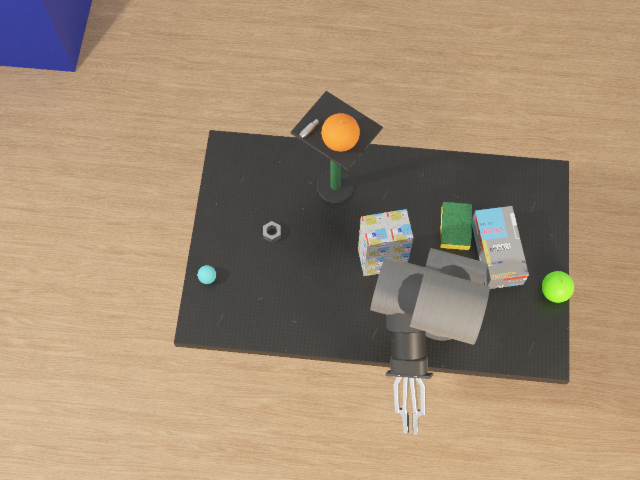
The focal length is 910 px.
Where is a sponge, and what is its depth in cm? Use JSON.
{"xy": [456, 225], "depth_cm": 199.5}
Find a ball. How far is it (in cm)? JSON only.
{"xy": [206, 274], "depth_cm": 194.5}
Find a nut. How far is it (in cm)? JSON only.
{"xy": [269, 227], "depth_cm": 201.6}
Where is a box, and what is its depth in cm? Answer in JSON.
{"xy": [384, 239], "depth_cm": 182.2}
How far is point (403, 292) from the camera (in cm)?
164.9
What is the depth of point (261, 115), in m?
3.146
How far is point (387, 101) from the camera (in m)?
3.164
